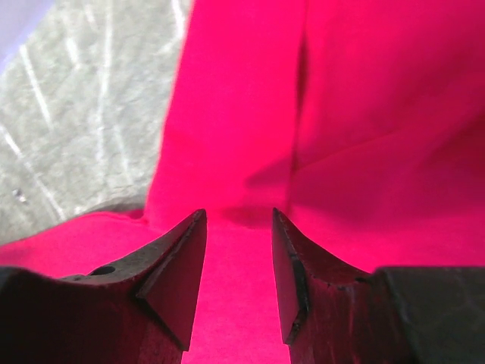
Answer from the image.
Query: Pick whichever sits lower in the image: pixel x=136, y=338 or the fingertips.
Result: pixel x=136, y=338
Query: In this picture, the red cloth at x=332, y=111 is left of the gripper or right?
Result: right
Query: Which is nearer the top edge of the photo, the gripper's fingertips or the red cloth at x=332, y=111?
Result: the red cloth at x=332, y=111
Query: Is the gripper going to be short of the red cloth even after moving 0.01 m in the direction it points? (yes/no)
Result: yes
